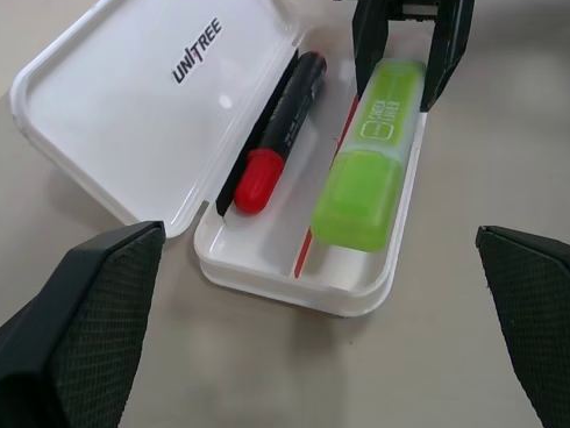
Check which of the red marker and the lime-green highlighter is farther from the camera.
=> The red marker.
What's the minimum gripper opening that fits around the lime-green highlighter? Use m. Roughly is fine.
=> 0.03 m.
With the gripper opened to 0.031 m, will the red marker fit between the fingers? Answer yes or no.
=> Yes.
